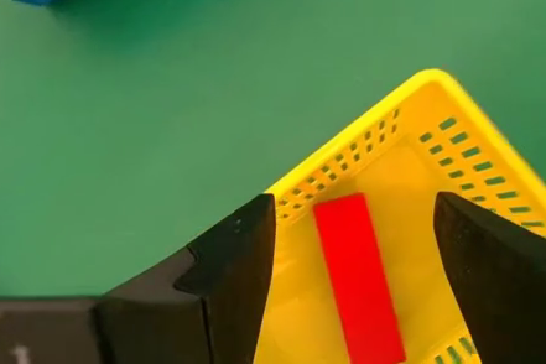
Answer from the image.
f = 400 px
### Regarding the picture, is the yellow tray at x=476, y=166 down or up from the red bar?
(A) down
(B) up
B

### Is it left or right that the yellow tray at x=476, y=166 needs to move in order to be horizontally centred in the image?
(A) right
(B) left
B

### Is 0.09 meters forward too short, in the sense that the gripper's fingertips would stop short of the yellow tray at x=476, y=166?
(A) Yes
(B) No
B

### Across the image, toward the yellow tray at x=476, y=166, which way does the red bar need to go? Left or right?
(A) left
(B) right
B

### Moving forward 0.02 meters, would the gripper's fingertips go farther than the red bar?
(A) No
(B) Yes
A

